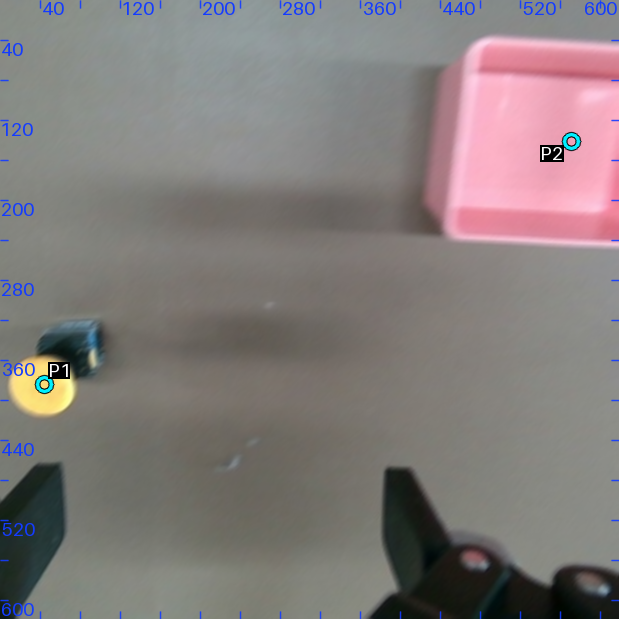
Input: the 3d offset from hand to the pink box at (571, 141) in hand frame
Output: 22.2 cm right, 13.2 cm up, 21.9 cm forward
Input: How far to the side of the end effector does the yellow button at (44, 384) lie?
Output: 11.9 cm left
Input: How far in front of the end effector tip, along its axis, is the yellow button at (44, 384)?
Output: ~16.0 cm
